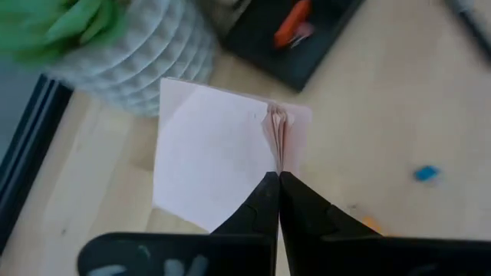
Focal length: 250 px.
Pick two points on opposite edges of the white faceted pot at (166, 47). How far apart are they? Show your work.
Actual size ≈ 11.3 cm
Edge pixels: (99, 96), (201, 15)
Apparent size = √((201 − 99)² + (96 − 15)²) = 130 px
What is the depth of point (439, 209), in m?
0.195
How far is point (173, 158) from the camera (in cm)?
12.7
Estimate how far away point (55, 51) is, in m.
0.151
